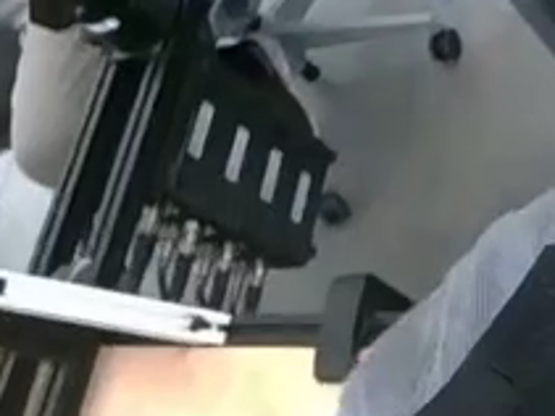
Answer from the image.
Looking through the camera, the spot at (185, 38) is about 69.4 centimetres away.
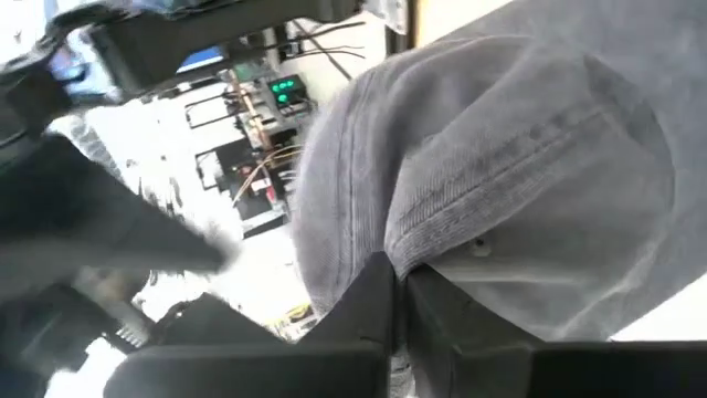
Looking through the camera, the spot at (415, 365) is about 8.3 centimetres away.
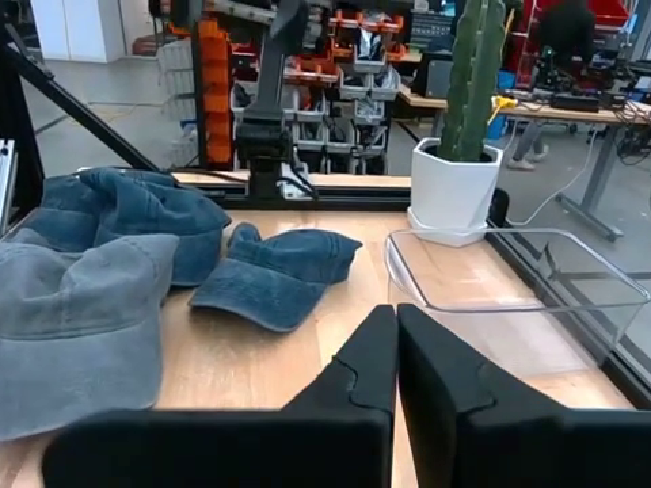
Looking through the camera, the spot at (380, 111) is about 227.4 centimetres away.
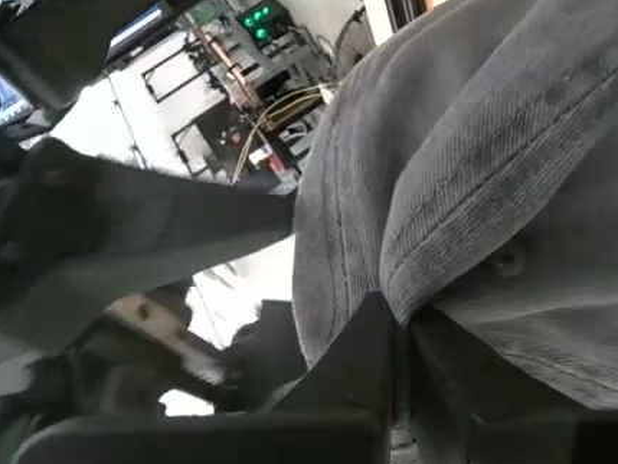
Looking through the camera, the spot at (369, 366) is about 7.0 centimetres away.
